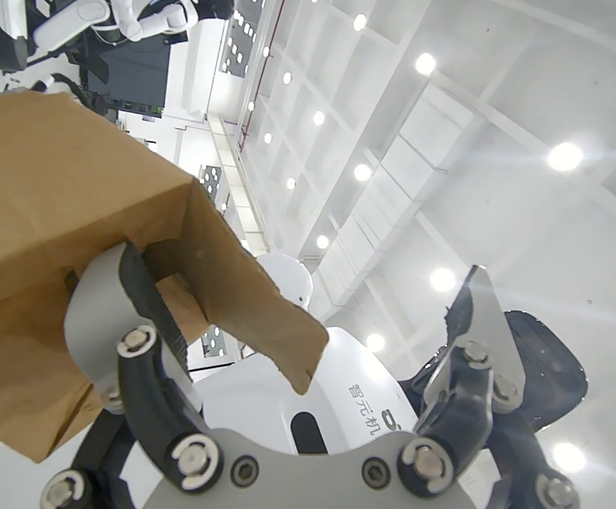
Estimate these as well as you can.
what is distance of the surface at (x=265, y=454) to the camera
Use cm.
About 6.1 centimeters
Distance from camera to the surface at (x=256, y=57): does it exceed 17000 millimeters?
No
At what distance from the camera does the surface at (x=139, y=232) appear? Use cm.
About 9.4 centimeters
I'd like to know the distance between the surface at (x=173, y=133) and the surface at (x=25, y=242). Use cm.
About 876.3 centimeters
